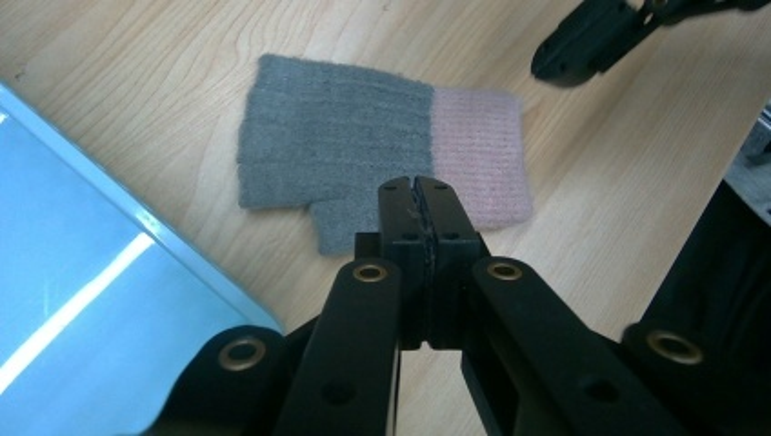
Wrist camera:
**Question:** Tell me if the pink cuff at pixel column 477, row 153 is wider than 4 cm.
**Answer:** Yes.

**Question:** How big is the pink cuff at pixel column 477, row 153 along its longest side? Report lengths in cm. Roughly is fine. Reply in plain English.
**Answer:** It comes to about 8 cm.

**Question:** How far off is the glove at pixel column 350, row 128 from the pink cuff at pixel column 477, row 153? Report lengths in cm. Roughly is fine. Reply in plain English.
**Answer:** Roughly 8 cm.

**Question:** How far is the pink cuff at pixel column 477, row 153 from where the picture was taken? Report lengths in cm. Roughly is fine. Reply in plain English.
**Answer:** 23 cm or so.

